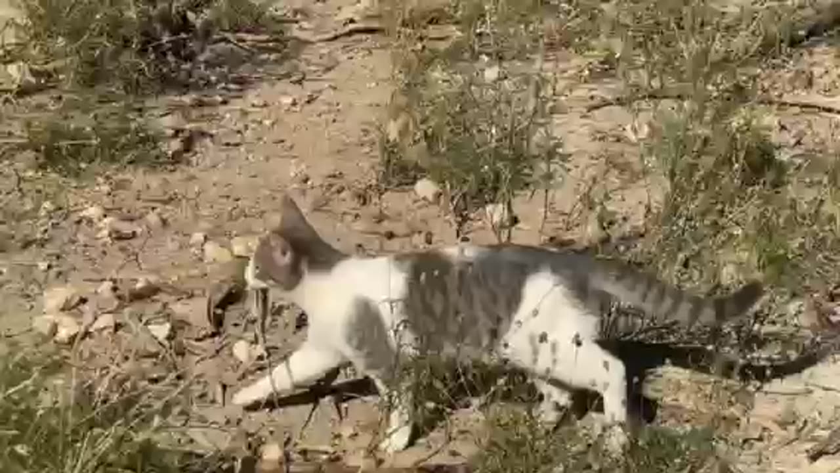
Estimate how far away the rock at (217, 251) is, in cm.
363.7
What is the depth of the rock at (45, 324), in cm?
330.5
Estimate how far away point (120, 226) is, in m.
3.762
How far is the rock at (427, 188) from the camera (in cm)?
388.5
